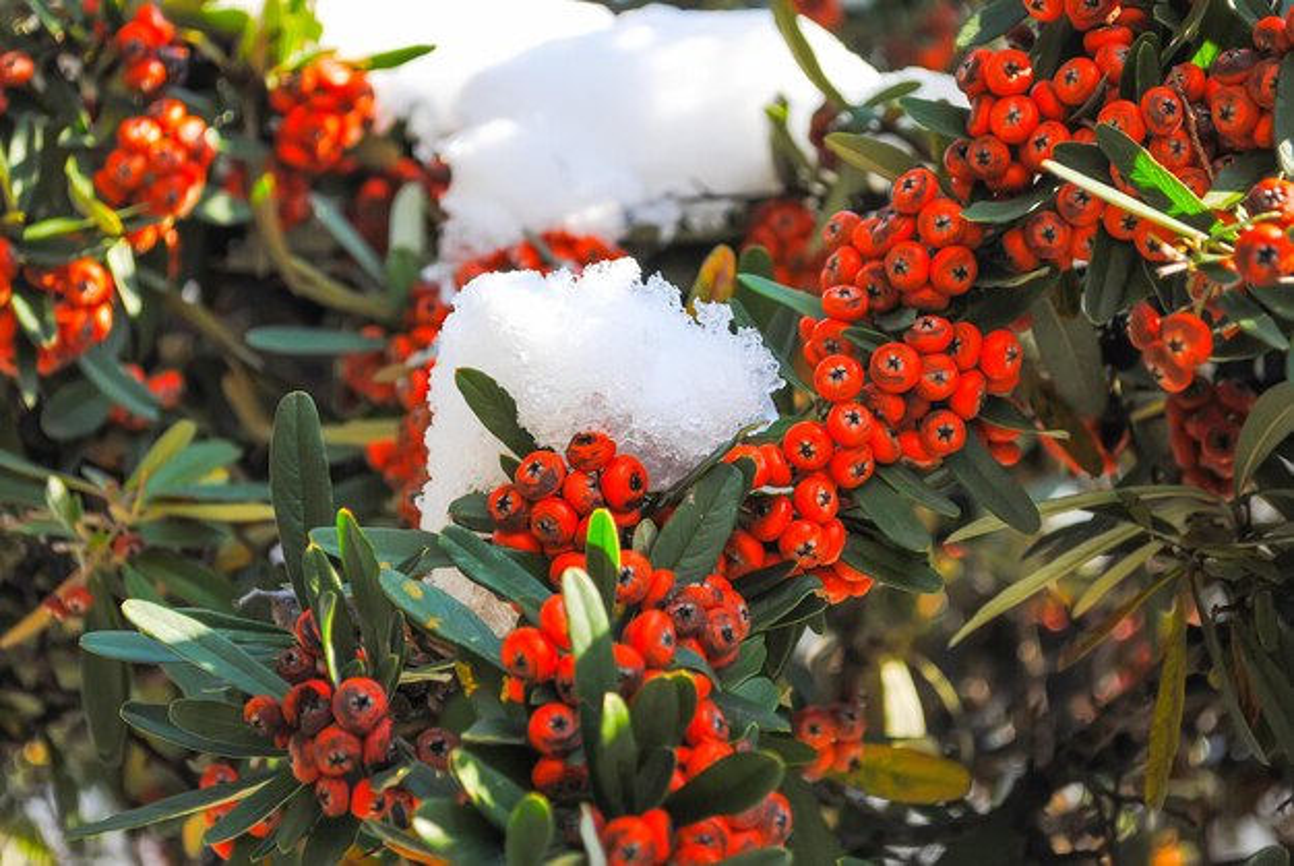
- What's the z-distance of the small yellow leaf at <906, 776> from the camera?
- 38.0 cm
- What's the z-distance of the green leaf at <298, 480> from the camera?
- 30.8 cm
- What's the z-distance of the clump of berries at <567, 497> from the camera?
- 29.0 cm
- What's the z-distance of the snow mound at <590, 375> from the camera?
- 30.2 cm
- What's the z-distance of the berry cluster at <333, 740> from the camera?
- 27.3 cm
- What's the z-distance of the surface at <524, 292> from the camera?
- 30.6 cm
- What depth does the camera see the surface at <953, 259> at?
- 31.1 cm
